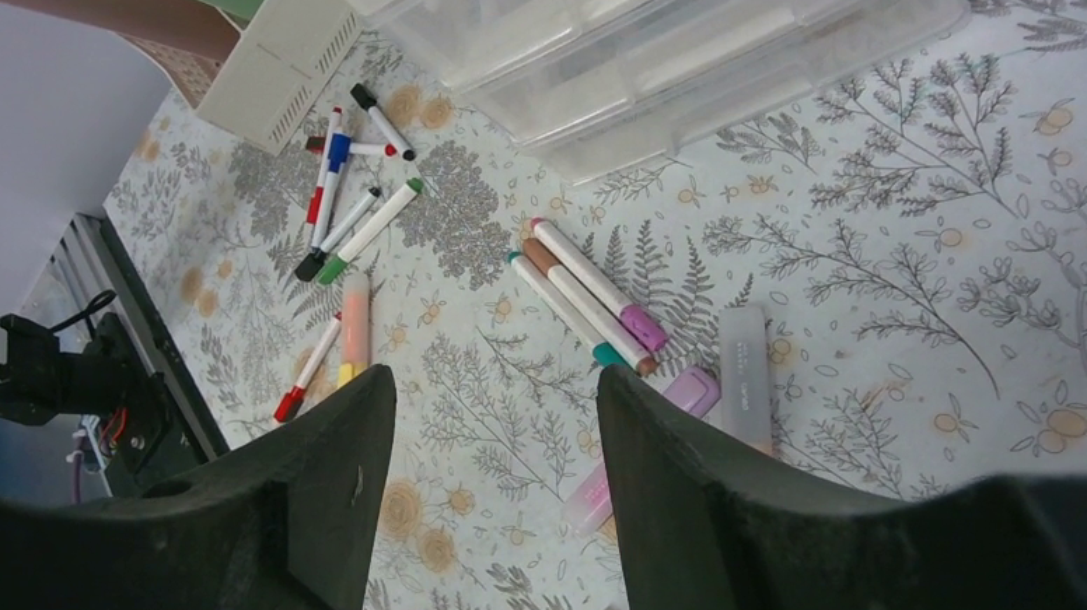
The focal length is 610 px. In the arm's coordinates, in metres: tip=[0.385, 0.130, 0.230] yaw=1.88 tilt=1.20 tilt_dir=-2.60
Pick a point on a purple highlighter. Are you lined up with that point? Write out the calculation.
Purple highlighter: at (692, 392)
Where the gripper would land if lowered vertically: (711, 425)
Error right in the picture ~ -0.005 m
Error up in the picture ~ 0.017 m
Picture right, in the arm's axes = (cos(yaw), sin(yaw)) = (cos(1.88), sin(1.88)) = (-0.304, 0.953)
Picture up, in the arm's axes = (-sin(yaw), cos(yaw)) = (-0.953, -0.304)
Move = error right * picture right + error up * picture up = -0.005 * (-0.304, 0.953) + 0.017 * (-0.953, -0.304) = (-0.015, -0.010) m
Goal = tip + move = (0.385, 0.130) + (-0.015, -0.010) = (0.370, 0.120) m
Length of the move = sqrt((-0.015)**2 + (-0.010)**2) = 0.018 m
Lined up (within 0.02 m)? 0.018 < 0.02, so yes
